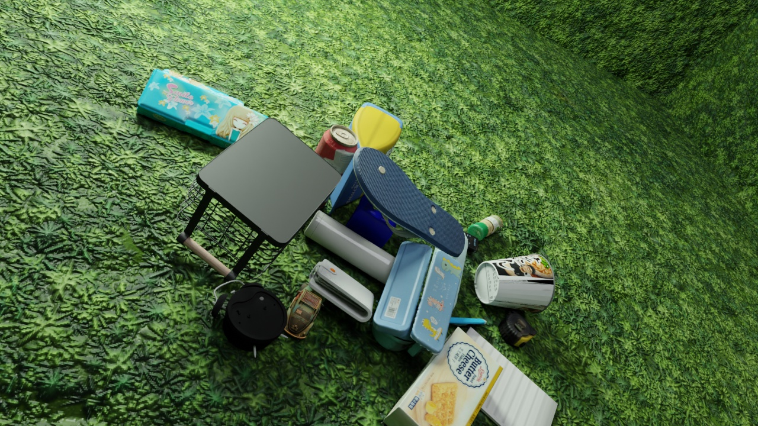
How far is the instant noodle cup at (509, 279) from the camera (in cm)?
111.1
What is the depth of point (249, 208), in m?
0.816
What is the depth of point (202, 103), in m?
1.031
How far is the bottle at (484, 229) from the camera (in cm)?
126.8
